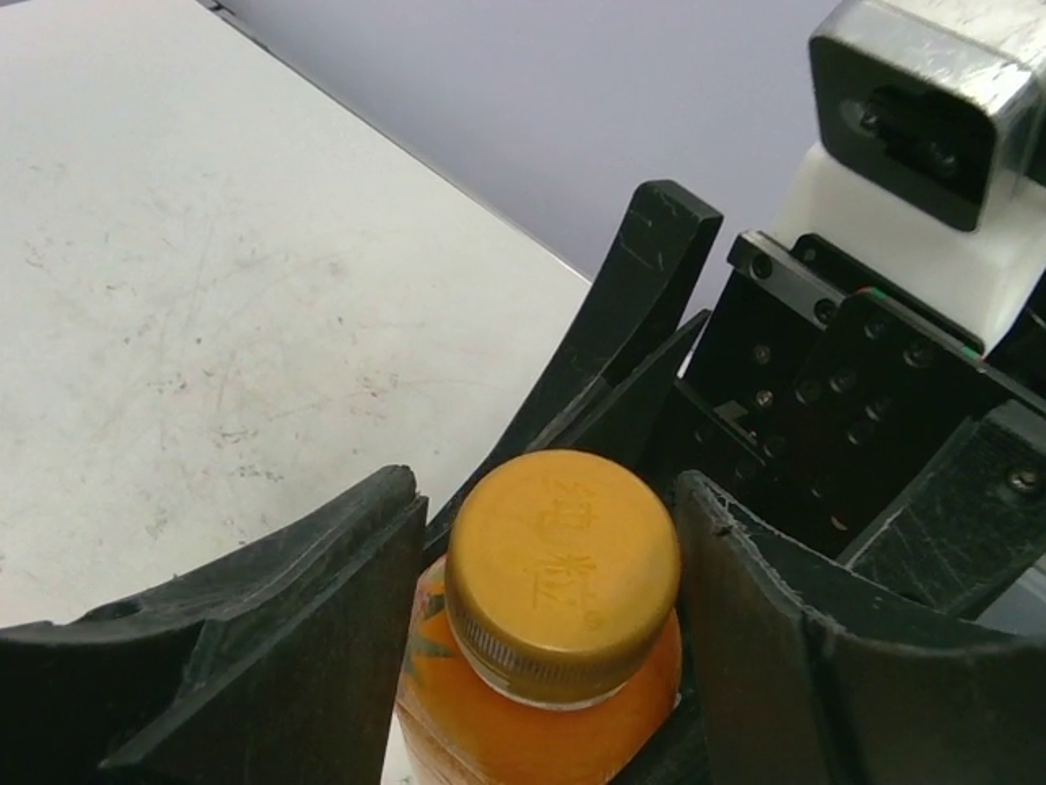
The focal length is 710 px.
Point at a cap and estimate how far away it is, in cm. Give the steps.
Location: (564, 565)
Edges: (563, 450), (563, 704)
Size in the image = 704 − 450 = 254 px
True size ≈ 4.1 cm
Distance = focal length × true size / size in the image = 710 × 4.1 / 254 = 11.5 cm
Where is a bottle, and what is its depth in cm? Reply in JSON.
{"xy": [540, 674], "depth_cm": 10.8}
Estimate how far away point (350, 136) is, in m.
0.703
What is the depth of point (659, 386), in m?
0.191
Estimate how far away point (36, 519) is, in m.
0.411
